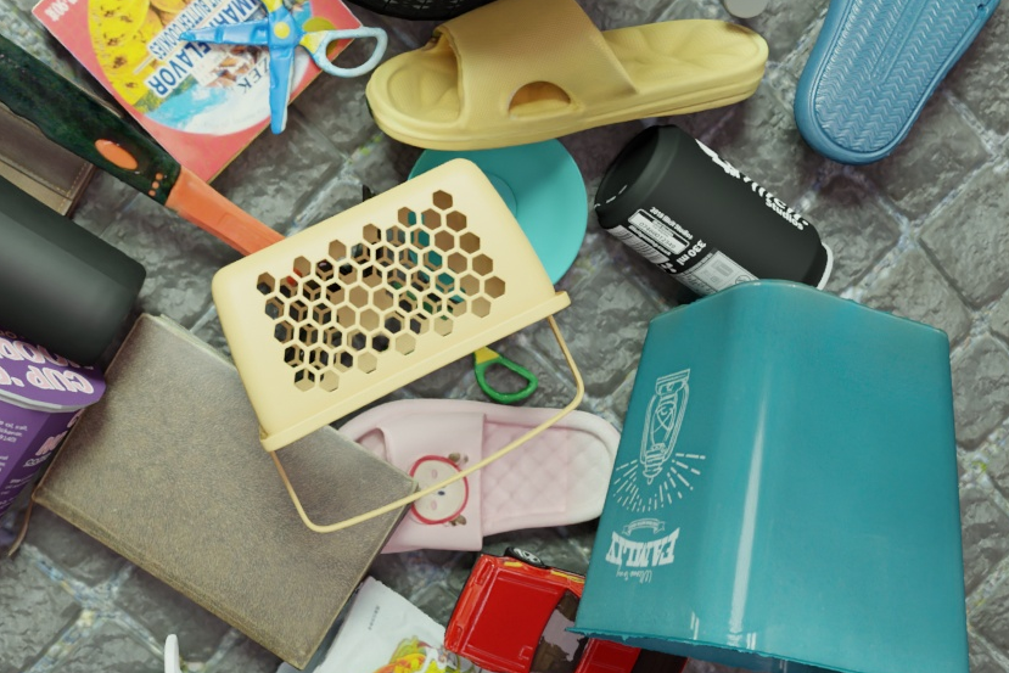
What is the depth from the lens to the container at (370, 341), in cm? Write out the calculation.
Edge pixels: (259, 442), (567, 296)
Real size across the view ≈ 19.8 cm
Size in the image = sqrt((567 - 259)^2 + (442 - 296)^2) = 341 px
Focal length ≈ 1120 px
Depth = focal length * real size / size in the image = 1120 * 19.8 / 341 = 65.0 cm
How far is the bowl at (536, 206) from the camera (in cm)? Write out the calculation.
Edge pixels: (423, 151), (574, 260)
Real size across the view ≈ 12.3 cm
Size in the image = sqrt((574 - 423)^2 + (260 - 151)^2) = 186 px
Depth = focal length * real size / size in the image = 1120 * 12.3 / 186 = 74.1 cm
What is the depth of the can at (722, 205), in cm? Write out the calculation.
Edge pixels: (624, 146), (823, 286)
Real size across the view ≈ 16.2 cm
Size in the image = sqrt((823 - 624)^2 + (286 - 146)^2) = 243 px
Depth = focal length * real size / size in the image = 1120 * 16.2 / 243 = 74.7 cm
